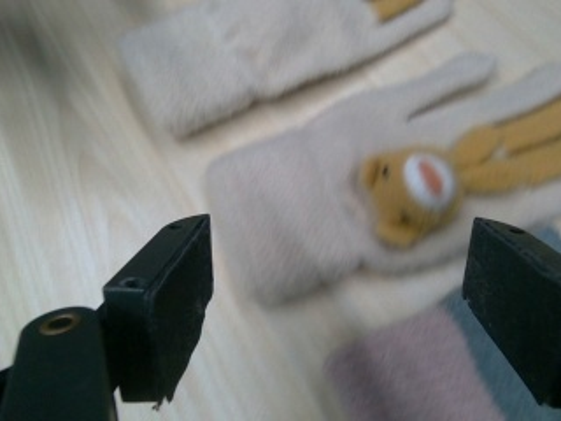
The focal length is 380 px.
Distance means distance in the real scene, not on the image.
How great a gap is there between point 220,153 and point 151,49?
0.223ft

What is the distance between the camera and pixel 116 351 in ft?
0.22

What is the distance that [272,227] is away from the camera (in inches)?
6.80

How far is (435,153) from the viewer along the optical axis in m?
0.16

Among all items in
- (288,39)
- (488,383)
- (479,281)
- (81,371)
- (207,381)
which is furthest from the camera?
(288,39)

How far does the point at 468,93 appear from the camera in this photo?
0.657ft

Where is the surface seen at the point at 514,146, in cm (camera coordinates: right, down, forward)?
(11.0, -3.0, 17.2)

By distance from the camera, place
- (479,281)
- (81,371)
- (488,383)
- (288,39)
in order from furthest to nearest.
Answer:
(288,39) > (488,383) > (479,281) > (81,371)

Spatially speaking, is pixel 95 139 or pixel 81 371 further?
pixel 95 139

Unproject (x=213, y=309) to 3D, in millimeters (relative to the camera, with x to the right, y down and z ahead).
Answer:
(-30, 44, 171)

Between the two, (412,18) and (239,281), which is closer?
(239,281)

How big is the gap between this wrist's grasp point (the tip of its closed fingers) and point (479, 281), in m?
0.04

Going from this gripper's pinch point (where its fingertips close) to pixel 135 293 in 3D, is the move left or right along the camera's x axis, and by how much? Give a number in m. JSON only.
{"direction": "left", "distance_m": 0.039}

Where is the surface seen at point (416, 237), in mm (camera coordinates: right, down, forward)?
(58, 12, 158)

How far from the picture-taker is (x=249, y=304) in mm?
170

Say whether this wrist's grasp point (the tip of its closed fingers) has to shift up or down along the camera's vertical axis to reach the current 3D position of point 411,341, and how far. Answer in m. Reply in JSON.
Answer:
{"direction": "down", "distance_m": 0.040}

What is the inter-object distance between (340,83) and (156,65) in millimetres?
100

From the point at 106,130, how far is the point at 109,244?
68 millimetres

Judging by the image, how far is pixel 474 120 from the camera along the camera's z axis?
186 mm

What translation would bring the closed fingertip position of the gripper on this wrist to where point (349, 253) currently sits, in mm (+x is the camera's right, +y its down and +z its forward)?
(15, 10, 52)

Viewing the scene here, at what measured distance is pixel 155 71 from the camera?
203 millimetres

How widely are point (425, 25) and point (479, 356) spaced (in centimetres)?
18.5

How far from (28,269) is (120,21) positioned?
0.534 feet

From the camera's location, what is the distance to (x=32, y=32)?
0.25 metres

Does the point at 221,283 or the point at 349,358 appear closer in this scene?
the point at 349,358

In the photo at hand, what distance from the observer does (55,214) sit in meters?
0.20

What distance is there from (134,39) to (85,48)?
0.05m
